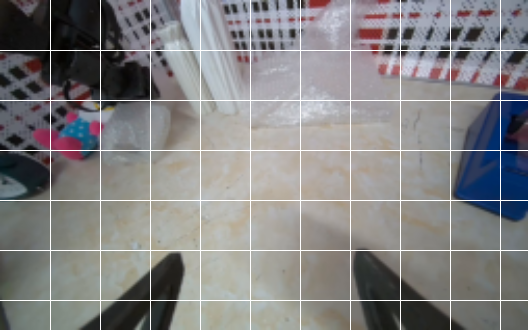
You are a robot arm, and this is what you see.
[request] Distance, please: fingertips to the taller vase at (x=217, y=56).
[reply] roughly 37.5 cm
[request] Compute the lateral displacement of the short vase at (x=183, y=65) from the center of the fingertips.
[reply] left: 17.8 cm
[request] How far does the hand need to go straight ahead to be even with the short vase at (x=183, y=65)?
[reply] roughly 36.9 cm
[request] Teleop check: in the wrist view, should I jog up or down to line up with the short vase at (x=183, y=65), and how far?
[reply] up: 8.4 cm
